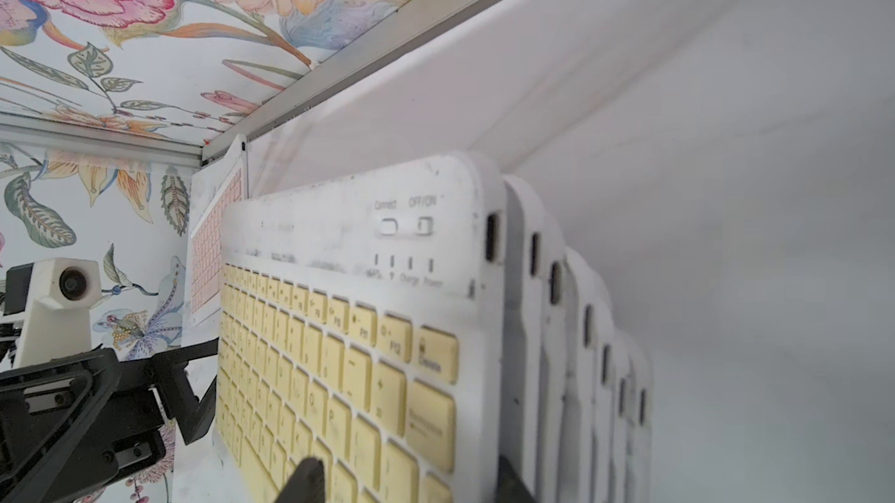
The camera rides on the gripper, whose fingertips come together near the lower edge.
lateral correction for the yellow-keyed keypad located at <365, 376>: left
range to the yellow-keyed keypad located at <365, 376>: 115mm
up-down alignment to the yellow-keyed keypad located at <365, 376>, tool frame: up 7mm
